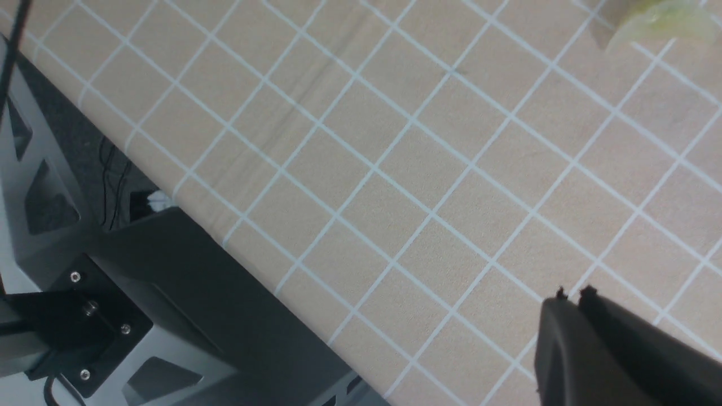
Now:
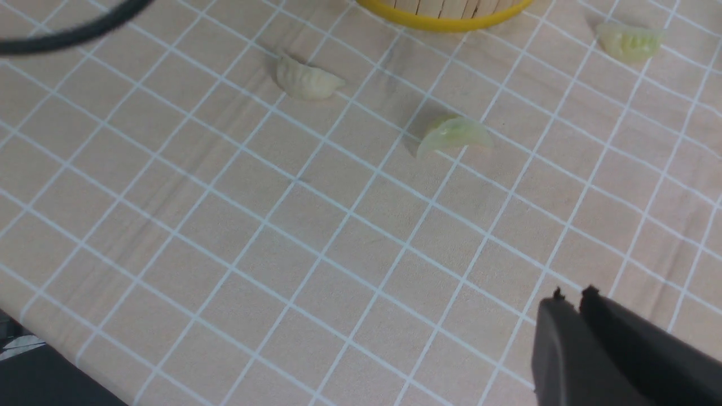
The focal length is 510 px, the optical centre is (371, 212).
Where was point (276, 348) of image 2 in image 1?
[415, 257]
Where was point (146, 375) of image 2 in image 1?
[288, 267]
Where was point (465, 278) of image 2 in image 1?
[640, 209]
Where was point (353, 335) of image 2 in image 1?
[498, 256]
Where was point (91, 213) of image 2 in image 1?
[235, 95]
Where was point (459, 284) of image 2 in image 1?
[632, 215]
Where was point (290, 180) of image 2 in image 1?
[444, 71]
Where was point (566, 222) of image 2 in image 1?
out of view
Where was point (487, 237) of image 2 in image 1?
[679, 161]
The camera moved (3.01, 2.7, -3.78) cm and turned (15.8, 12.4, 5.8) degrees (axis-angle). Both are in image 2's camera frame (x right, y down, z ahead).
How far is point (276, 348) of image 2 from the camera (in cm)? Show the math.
Same point in image 1: (415, 257)
Lens distortion: small
Without the rotation = (415, 257) rotated by (-15.8, -12.4, -5.8) degrees = (315, 408)
Shift in y = 408 − 348 = 60 px
Pixels from centre = 408 − 212 = 196 px
Depth = (focal length × move down − pixels from centre × move ahead) ÷ shift = (510 × 2.7 − 196 × (-3.78)) ÷ 60 = (1377 − (-740.88)) ÷ 60 = 2117.88 ÷ 60 = 35.3 cm
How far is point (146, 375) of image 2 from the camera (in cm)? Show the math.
Same point in image 1: (288, 267)
Lens distortion: small
Without the rotation = (288, 267) rotated by (-15.8, -12.4, -5.8) degrees = (171, 442)
Shift in y = 442 − 375 = 67 px
Pixels from centre = 442 − 212 = 230 px
Depth = (focal length × move down − pixels from centre × move ahead) ÷ shift = (510 × 2.7 − 230 × (-3.78)) ÷ 67 = (1377 − (-869.4)) ÷ 67 = 2246.4 ÷ 67 = 33.5 cm
